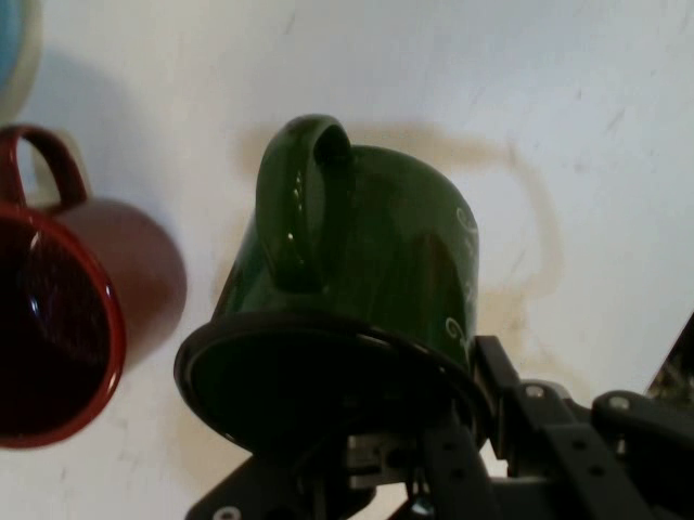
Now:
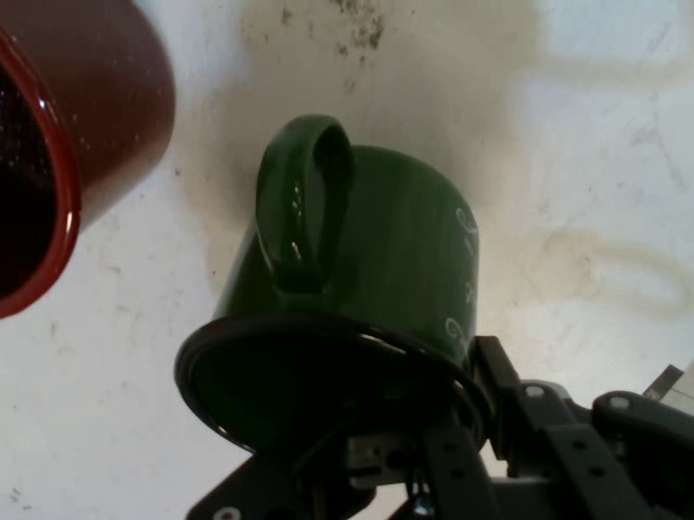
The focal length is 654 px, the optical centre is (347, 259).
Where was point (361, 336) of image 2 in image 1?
moved
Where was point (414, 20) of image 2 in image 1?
hidden
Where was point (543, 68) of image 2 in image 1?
hidden
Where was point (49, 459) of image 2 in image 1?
out of view
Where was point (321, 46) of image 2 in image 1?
hidden
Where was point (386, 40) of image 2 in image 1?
hidden
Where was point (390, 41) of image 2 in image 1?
hidden
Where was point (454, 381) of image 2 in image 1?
moved
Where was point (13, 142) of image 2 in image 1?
[57, 322]
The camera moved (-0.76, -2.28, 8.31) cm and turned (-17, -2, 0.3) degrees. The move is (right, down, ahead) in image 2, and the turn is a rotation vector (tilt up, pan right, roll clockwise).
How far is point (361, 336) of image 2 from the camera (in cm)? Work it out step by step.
Match in image 1: it moved, so can't triangulate
Estimated depth ≈ 13.6 cm
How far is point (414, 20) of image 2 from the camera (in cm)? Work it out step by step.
Match in image 1: hidden, so can't triangulate
Estimated depth ≈ 22.0 cm
